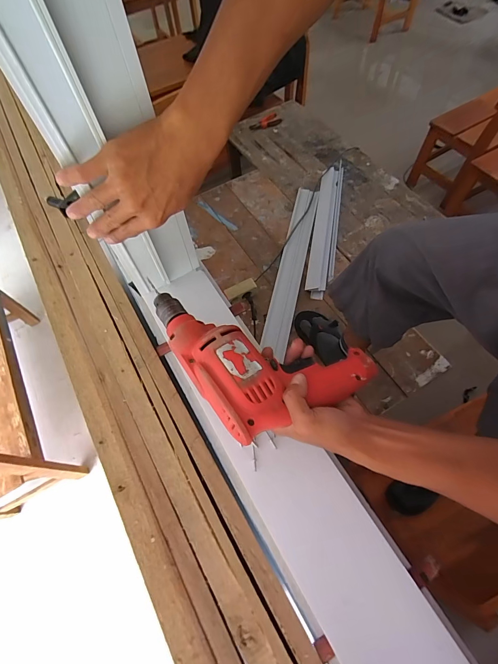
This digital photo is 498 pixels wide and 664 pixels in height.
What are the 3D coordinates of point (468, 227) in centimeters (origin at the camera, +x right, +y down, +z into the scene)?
(35.3, -16.9, 51.8)

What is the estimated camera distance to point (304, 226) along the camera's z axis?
1234 mm

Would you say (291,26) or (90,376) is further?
(90,376)

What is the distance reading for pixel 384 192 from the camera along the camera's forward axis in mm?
1308

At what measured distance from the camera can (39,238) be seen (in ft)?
2.002

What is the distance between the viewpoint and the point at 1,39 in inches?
8.44

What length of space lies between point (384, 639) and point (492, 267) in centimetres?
50.5

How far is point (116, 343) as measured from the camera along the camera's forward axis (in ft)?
1.657

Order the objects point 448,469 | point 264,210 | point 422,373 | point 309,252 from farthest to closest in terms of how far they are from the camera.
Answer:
point 264,210 → point 309,252 → point 422,373 → point 448,469

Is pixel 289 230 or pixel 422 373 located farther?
pixel 289 230

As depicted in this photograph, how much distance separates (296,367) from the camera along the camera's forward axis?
1.177ft

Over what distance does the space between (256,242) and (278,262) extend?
0.126m

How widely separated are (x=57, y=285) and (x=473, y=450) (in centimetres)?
64.1

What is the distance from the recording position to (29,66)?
231 millimetres

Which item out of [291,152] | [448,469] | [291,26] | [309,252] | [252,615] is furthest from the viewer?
[291,152]

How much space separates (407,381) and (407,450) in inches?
27.42

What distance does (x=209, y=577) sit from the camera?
0.371 m

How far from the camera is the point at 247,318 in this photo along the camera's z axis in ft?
3.457

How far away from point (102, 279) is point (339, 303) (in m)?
0.532

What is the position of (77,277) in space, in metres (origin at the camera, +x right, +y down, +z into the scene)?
(-0.301, -0.095, 0.564)

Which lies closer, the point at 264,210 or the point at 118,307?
the point at 118,307

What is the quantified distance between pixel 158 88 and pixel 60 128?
1.828m

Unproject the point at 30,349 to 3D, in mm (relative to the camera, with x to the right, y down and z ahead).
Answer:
(-1225, 99, 1802)
